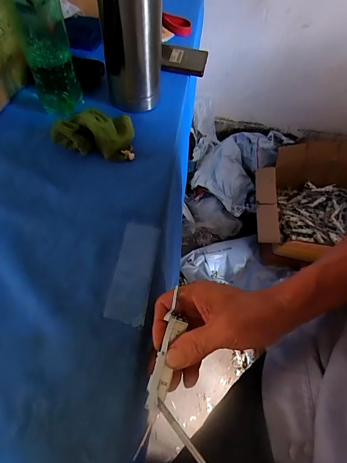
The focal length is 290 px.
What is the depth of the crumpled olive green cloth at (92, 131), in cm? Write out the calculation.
Endpoints: (53, 125), (133, 140)
Physical size ≈ 11.3 cm
Size in pixels = √((133 - 53)² + (140 - 125)²) = 81 px
Distance from the camera = focal length × physical size / size in pixels = 290 × 11.3 / 81 = 40.5 cm
